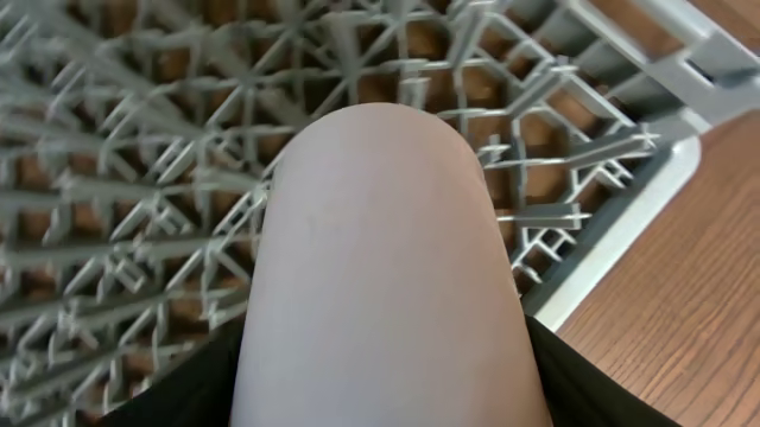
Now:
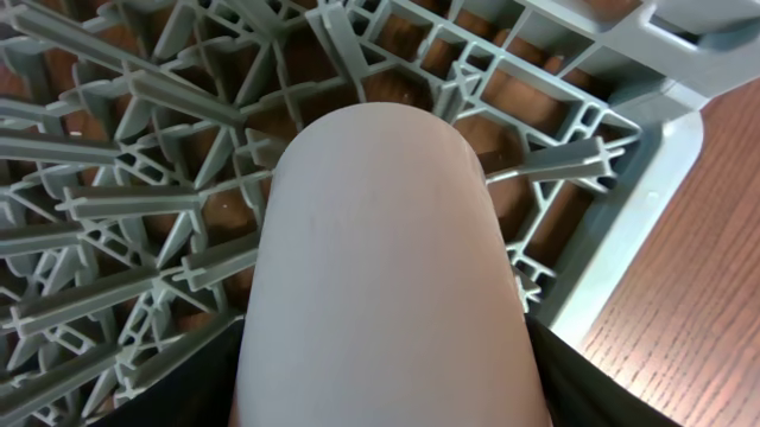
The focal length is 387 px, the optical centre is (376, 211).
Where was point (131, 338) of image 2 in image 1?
[224, 231]
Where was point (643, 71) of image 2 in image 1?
[670, 99]
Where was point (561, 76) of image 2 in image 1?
[607, 97]
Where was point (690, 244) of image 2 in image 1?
[675, 245]
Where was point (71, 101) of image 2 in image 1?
[228, 32]
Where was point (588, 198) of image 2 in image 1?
[607, 194]
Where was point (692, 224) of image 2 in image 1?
[679, 230]
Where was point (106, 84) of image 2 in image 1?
[259, 25]
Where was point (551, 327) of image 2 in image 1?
[568, 278]
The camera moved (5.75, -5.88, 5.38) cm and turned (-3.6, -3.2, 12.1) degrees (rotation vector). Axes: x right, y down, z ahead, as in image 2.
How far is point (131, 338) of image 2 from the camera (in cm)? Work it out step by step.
In image 1: (224, 231)
Lens distortion: small
With the camera's turn undone = (224, 231) rotated by (3.6, 3.2, -12.1) degrees = (254, 235)
Disparity in x = 254 - 131 = 123 px
Pixels from centre = 254 - 376 = -122 px
Depth = (focal length * move right - pixels from centre * move ahead) / disparity = (387 * 5.75 - (-122) * 5.38) / 123 = (2225.25 - (-656.36)) / 123 = 2881.61 / 123 = 23.4 cm
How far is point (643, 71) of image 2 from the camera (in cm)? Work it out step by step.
In image 1: (670, 99)
Lens distortion: small
With the camera's turn undone = (670, 99) rotated by (3.6, 3.2, -12.1) degrees = (678, 0)
Disparity in y = 0 - 71 = -71 px
Pixels from centre = 0 - 211 = -211 px
Depth = (focal length * move down - pixels from centre * move ahead) / disparity = (387 * (-5.88) - (-211) * 5.38) / (-71) = (-2275.56 - (-1135.18)) / (-71) = -1140.38 / (-71) = 16.1 cm
